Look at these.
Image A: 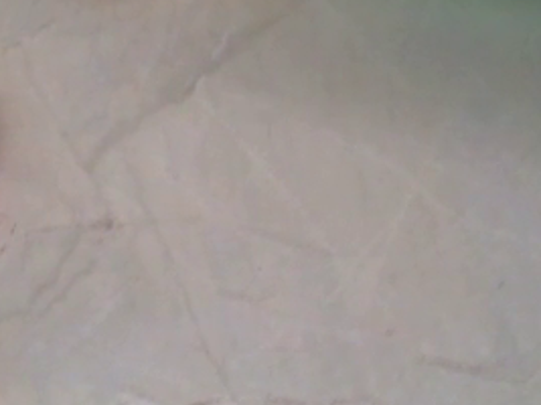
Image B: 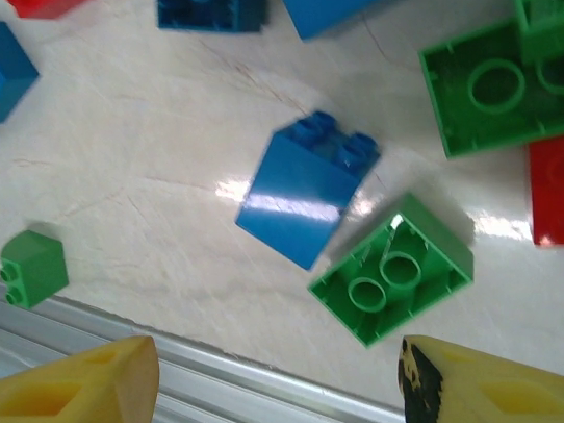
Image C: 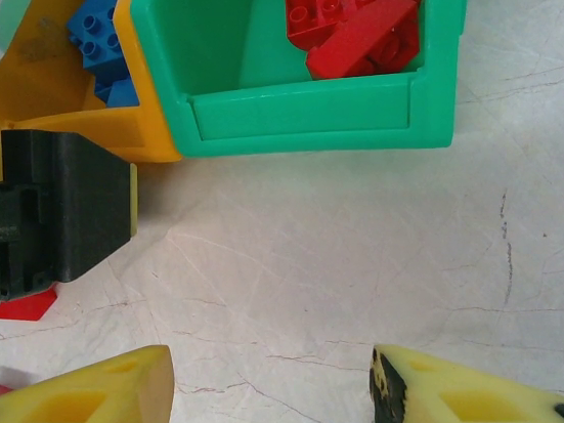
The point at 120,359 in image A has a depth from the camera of 0.215 m.
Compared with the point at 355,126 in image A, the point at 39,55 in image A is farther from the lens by 0.029 m.
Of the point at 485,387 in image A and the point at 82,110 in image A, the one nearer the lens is the point at 485,387 in image A.
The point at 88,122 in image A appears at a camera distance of 0.217 m.
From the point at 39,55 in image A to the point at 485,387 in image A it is 0.146 m.
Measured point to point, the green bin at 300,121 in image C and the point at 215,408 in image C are 0.134 m apart.
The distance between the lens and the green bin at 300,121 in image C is 0.165 m.
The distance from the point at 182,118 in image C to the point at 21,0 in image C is 0.077 m.
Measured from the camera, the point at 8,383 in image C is 0.230 m away.
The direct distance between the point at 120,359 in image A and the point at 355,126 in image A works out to 0.089 m.
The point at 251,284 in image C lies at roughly 0.193 m from the camera.
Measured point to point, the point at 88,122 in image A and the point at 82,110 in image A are 0.004 m apart.
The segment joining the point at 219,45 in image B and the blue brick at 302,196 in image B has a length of 0.072 m.
